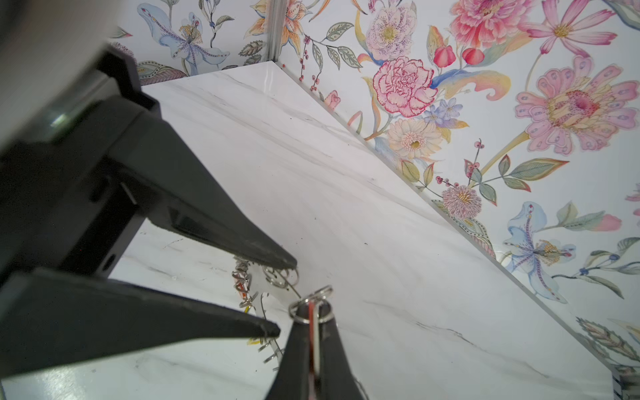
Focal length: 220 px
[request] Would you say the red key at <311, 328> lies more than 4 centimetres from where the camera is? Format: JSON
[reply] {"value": true}
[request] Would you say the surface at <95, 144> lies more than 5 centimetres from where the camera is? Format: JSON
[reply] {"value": true}
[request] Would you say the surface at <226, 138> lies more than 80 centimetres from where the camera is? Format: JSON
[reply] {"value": false}
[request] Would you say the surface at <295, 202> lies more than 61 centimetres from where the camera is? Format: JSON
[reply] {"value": false}
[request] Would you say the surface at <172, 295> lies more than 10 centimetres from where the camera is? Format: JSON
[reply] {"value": false}
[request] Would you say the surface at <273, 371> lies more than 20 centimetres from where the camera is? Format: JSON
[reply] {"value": true}
